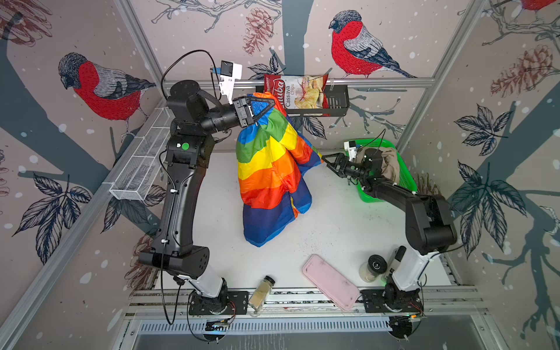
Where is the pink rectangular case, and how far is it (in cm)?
(334, 285), 75.6 cm
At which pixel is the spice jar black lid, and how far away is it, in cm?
(264, 288), 75.1 cm
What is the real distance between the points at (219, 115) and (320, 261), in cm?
64.4
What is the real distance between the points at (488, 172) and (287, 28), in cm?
88.7
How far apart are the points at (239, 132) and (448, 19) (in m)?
0.907
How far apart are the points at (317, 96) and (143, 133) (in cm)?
70.5
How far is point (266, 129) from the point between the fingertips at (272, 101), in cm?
7.1
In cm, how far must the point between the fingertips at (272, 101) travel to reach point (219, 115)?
13.8
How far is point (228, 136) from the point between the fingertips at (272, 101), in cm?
14.2
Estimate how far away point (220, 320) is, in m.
0.715
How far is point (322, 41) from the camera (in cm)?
87.3
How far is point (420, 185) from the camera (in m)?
1.090
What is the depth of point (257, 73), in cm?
95.7
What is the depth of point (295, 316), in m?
0.722
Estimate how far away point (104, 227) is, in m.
0.662
